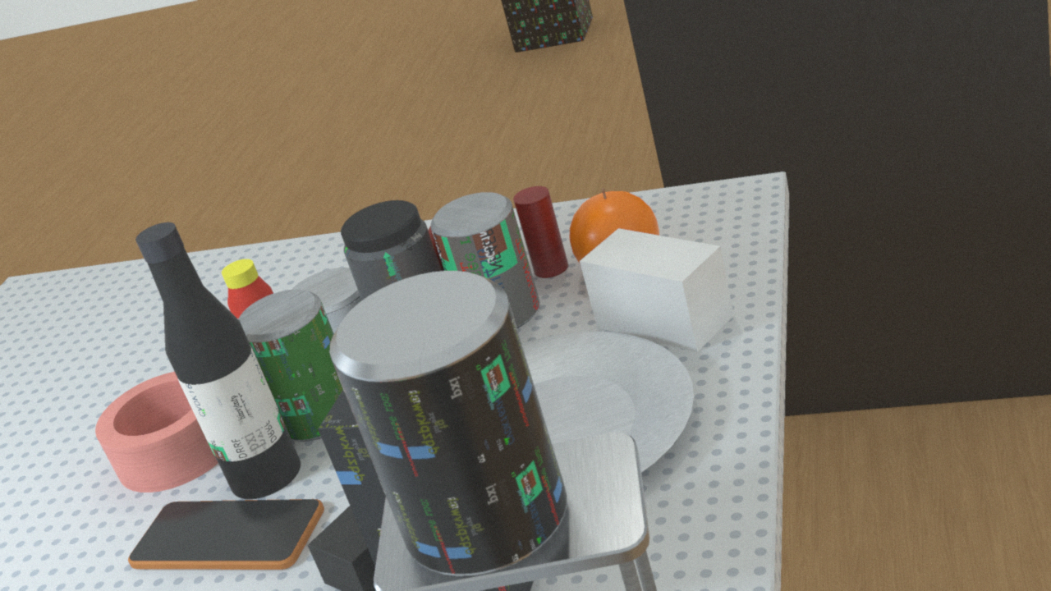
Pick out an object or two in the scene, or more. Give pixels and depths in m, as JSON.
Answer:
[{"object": "can", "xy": [488, 247], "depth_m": 1.070}]

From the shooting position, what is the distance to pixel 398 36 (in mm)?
4639

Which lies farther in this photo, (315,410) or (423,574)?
(315,410)

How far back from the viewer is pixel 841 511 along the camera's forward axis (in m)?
1.972

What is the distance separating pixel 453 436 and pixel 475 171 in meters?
2.974

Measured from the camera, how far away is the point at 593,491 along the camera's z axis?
21.66 inches

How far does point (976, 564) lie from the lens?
5.947ft

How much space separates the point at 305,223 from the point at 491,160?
1.776ft

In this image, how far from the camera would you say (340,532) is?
0.874 metres

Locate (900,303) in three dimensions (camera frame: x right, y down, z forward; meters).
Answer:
(0.611, 0.013, 2.035)

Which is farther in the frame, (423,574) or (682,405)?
(682,405)

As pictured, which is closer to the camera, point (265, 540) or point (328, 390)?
point (265, 540)

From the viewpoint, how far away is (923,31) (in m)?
1.786

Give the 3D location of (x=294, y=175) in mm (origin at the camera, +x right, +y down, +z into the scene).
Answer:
(-691, -360, 3736)

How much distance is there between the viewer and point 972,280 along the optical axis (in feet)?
6.522

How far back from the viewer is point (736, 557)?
81.1 centimetres

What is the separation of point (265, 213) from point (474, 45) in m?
1.156

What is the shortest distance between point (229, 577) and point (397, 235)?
13.12 inches
